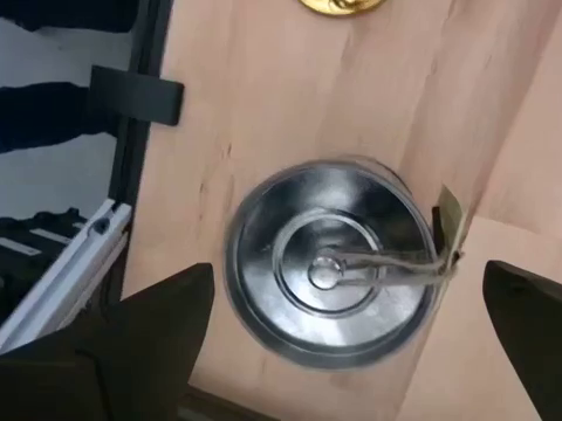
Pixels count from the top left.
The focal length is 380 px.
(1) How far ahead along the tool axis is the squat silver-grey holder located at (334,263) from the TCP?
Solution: 1.6 cm ahead.
